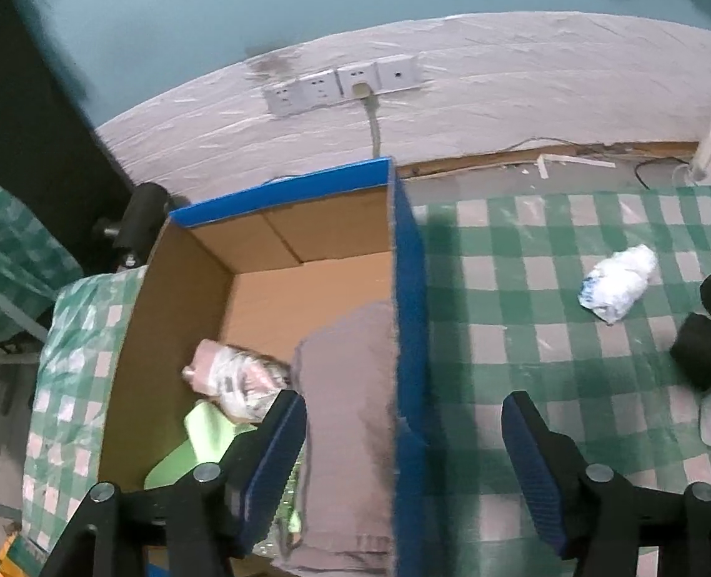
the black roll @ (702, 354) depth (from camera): 21.8 centimeters.
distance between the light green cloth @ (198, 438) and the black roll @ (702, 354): 44.3 centimeters.
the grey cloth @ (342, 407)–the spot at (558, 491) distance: 21.3 centimeters.
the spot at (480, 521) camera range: 22.1 centimeters.
